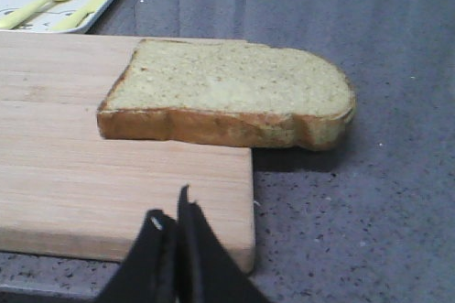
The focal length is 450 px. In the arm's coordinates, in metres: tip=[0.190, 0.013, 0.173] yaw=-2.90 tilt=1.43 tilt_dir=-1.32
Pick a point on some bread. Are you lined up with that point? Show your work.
Bread: pixel (228, 91)
Going straight down, the gripper lands: below the image
Offset right in the image ≈ 0.031 m
Offset up in the image ≈ 0.153 m
Image right, in the arm's axes = (cos(yaw), sin(yaw)) = (cos(-2.90), sin(-2.90)) = (-0.971, -0.239)
Image up, in the arm's axes = (-sin(yaw), cos(yaw)) = (0.239, -0.971)
Move = offset right × image right + offset up × image up = 0.031 × (-0.971, -0.239) + 0.153 × (0.239, -0.971) = (0.006, -0.156) m
Target = tip + move = (0.190, 0.013) + (0.006, -0.156) = (0.196, -0.143) m
Length of the move = √(0.006² + (-0.156)²) = 0.156 m
Lined up (within 0.02 m)? 0.156 ≥ 0.02, so no
